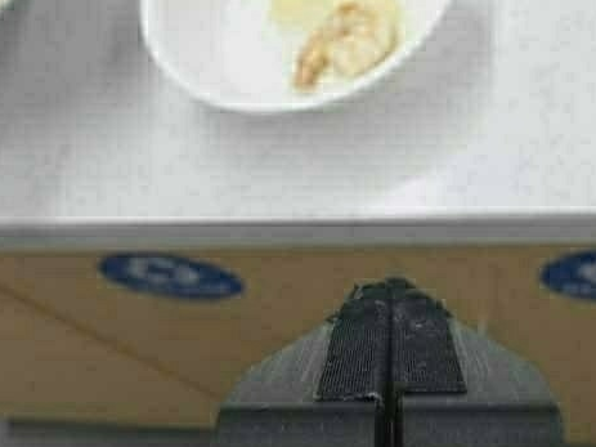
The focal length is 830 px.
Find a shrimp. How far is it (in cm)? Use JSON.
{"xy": [354, 39], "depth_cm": 40.7}
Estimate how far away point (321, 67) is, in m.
0.412
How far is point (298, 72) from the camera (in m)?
0.414
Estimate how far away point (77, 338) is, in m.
0.734
